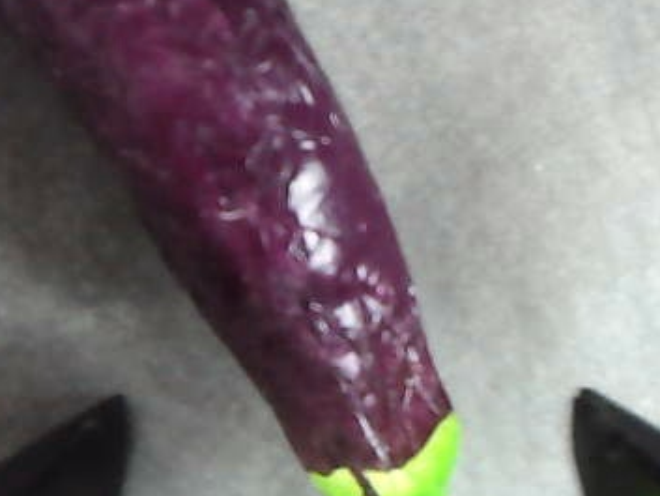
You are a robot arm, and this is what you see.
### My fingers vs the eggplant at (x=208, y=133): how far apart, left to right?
18 mm to the left

